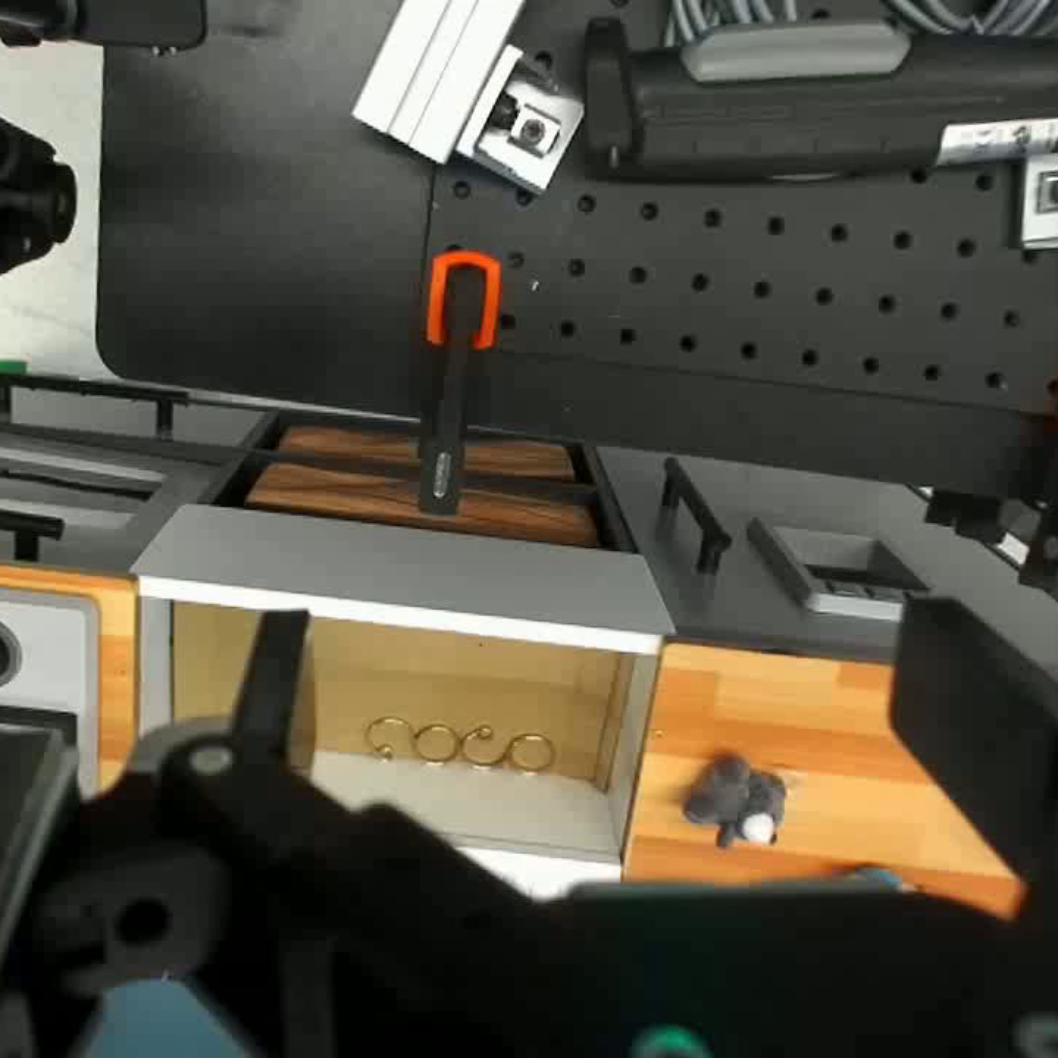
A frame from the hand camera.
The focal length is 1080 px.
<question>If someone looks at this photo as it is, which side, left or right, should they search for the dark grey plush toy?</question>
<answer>right</answer>
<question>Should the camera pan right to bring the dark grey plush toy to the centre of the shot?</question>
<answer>yes</answer>
